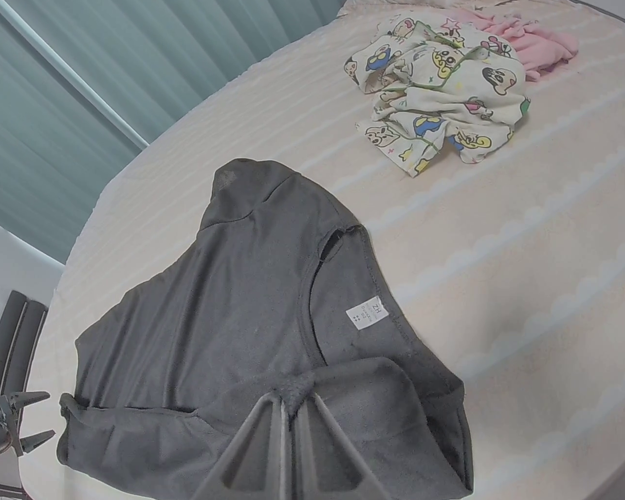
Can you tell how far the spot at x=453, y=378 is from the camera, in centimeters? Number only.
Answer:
15.5
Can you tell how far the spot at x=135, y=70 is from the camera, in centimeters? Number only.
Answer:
100.7
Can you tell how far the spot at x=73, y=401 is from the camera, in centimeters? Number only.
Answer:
26.5
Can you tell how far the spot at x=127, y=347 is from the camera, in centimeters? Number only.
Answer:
30.8
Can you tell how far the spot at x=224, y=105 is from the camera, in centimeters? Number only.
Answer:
76.3
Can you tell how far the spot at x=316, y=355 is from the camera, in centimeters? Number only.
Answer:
20.1
